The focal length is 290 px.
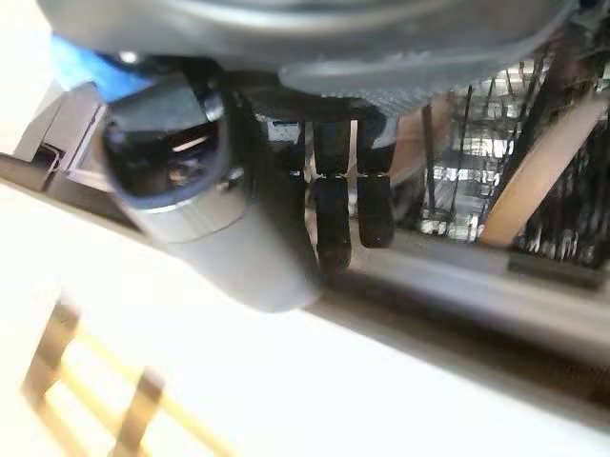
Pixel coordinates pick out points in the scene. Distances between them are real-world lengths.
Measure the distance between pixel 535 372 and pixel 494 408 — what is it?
0.91 inches

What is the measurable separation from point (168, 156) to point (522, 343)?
0.306 feet

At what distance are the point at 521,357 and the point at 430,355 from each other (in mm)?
24

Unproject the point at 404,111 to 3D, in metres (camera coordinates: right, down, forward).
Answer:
(0.027, -0.034, 0.079)

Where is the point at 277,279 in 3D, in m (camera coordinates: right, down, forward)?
(-0.006, 0.011, 0.073)

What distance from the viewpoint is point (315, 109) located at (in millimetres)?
72

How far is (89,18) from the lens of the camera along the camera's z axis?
0.143ft

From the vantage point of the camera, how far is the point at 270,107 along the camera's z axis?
6.7 centimetres

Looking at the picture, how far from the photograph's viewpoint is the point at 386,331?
0.097m

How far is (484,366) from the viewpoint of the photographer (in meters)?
0.085

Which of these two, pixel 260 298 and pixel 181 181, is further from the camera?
pixel 260 298

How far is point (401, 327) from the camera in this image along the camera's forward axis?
0.098m

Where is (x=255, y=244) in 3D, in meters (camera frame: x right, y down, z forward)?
(-0.010, 0.001, 0.061)

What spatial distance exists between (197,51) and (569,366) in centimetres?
10.6

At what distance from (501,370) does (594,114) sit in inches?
6.13

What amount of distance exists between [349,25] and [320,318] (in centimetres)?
8.4

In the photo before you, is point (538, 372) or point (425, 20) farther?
point (538, 372)

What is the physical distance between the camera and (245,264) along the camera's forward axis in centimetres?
6.4

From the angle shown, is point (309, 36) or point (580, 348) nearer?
point (309, 36)

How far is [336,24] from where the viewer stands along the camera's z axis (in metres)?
0.046

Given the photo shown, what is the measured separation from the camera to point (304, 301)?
8.8cm
